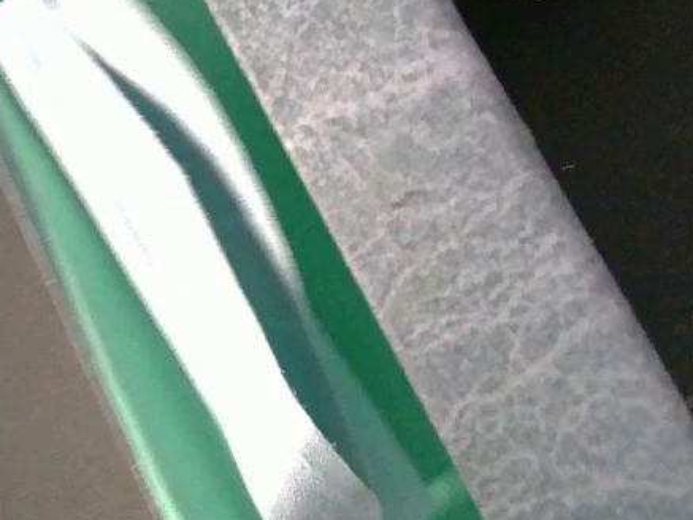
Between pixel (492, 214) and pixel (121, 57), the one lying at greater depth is pixel (121, 57).
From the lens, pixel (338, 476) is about 109 mm away.
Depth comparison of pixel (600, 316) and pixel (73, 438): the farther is pixel (73, 438).
